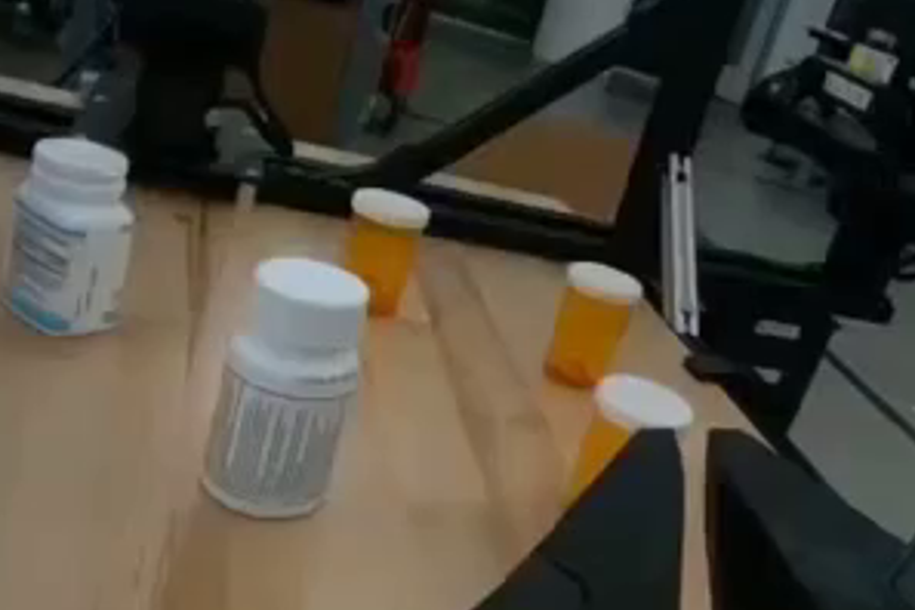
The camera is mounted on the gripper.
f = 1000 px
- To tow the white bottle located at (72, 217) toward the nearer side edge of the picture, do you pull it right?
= no
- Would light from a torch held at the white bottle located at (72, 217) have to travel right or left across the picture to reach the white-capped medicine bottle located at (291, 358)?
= right
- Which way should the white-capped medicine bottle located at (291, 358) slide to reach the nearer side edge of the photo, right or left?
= left
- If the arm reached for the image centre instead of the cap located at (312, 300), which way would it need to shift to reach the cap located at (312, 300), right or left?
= left
